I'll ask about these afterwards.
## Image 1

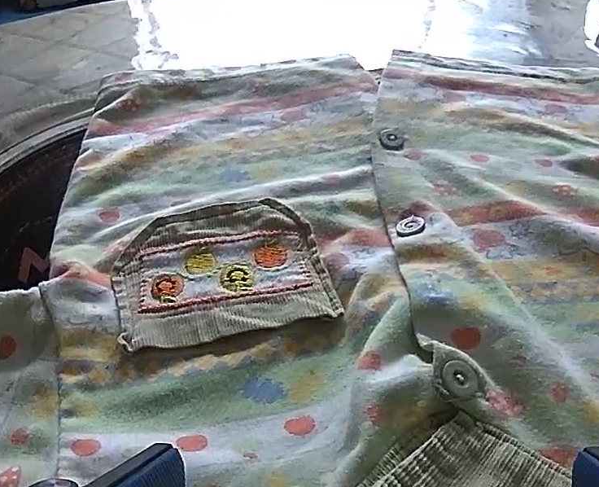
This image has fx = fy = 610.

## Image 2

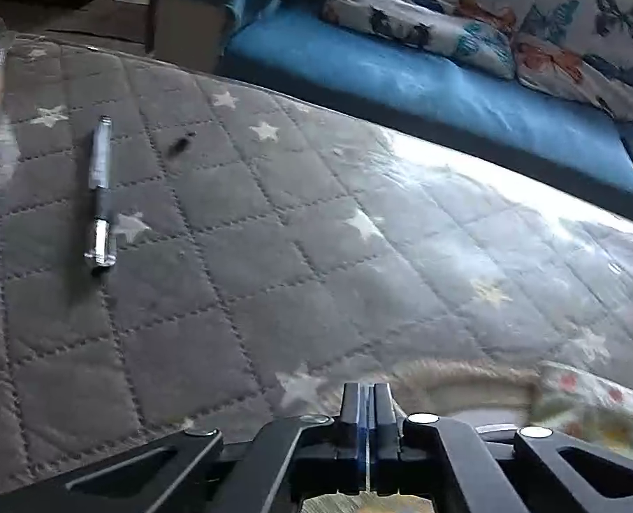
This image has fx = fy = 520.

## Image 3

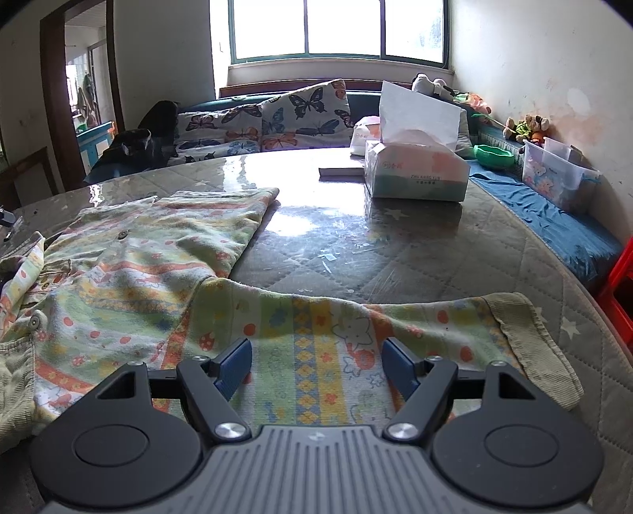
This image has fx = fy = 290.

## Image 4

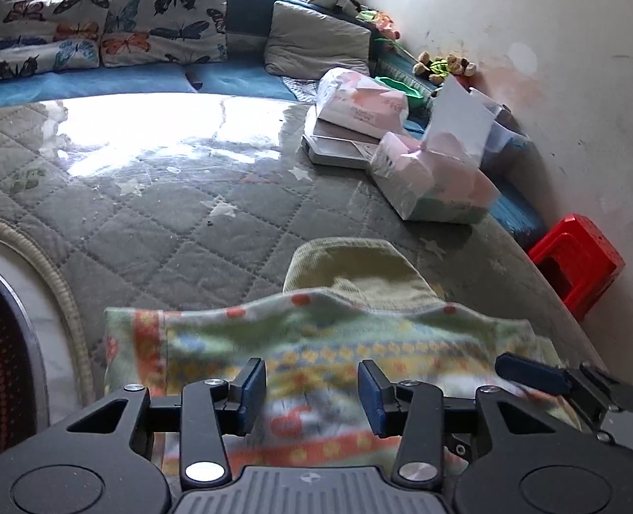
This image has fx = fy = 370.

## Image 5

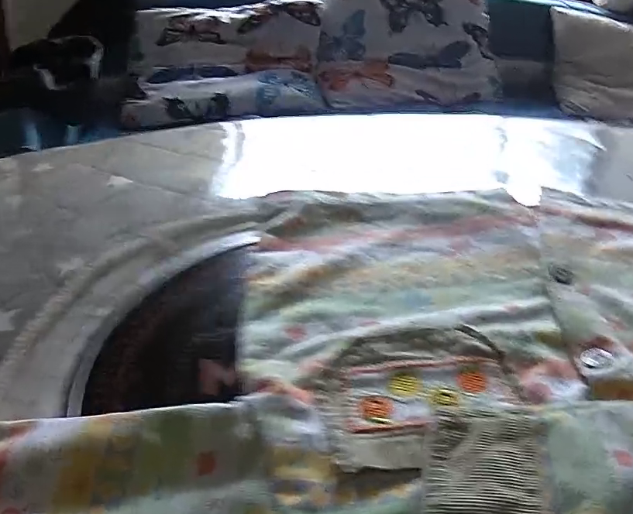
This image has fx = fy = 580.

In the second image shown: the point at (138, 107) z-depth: 37 centimeters
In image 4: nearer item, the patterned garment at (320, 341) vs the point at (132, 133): The patterned garment at (320, 341)
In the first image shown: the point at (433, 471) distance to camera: 16 centimeters
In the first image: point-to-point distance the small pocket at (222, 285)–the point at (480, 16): 36 centimeters
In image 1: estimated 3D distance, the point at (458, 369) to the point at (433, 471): 4 centimeters
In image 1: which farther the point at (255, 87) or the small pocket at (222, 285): The point at (255, 87)
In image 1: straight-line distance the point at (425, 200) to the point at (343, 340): 9 centimeters
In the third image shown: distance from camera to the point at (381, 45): 210 centimeters
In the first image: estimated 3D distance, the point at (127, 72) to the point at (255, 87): 9 centimeters
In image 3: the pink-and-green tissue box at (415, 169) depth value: 31 centimeters
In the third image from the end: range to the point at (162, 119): 155 centimeters
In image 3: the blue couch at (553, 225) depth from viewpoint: 92 centimeters
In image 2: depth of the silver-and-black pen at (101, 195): 28 centimeters
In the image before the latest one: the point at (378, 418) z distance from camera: 10 centimeters
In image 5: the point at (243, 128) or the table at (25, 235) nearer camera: The table at (25, 235)
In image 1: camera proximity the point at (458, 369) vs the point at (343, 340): The point at (458, 369)
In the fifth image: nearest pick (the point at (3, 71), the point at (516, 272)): The point at (516, 272)
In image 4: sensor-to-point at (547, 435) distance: 6 centimeters
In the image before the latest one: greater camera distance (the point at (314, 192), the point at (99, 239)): The point at (314, 192)
